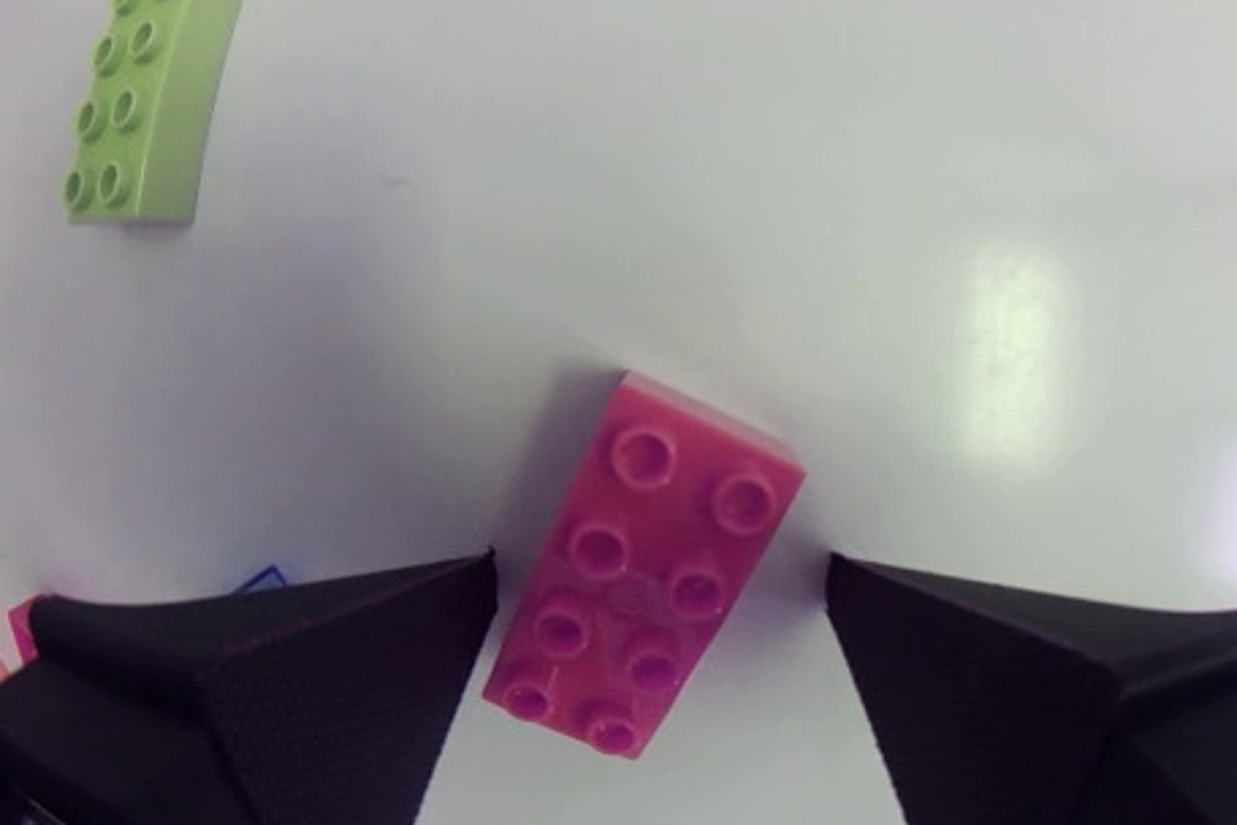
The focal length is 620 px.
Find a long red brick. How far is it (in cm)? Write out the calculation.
Pixel: (638, 565)
Opposite edges: (548, 532), (725, 615)
Size in pixels = sqrt((725 - 548)^2 + (615 - 532)^2) = 195 px
Physical size: about 3.3 cm
Distance = focal length * physical size / size in pixels = 620 * 3.3 / 195 = 10.5 cm
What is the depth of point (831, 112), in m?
0.099
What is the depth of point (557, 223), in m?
0.103
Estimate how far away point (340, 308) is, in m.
0.106
